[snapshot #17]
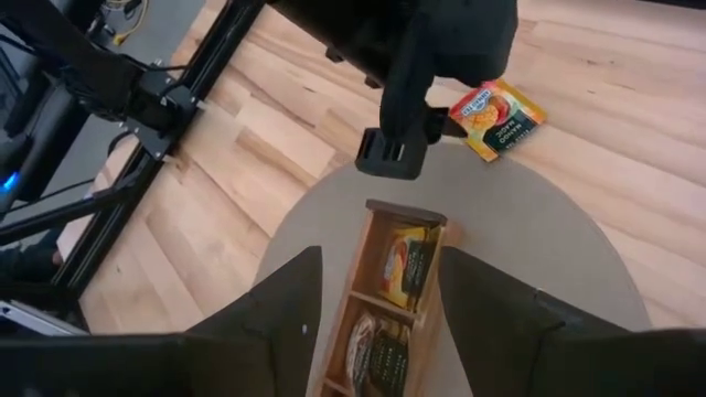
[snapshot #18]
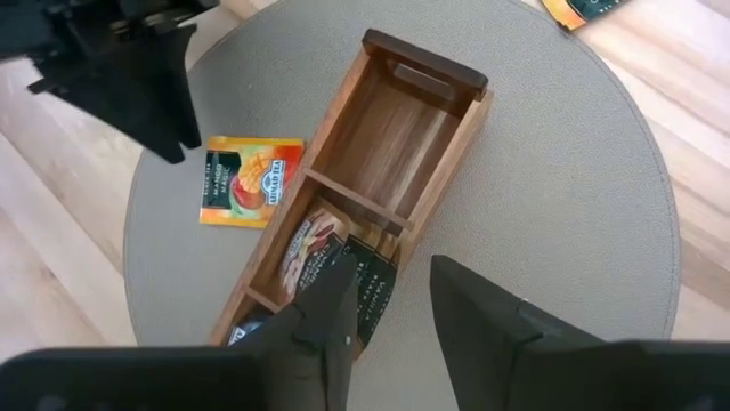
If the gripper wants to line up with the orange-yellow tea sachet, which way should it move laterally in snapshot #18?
left
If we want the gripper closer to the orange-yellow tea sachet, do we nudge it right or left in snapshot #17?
right
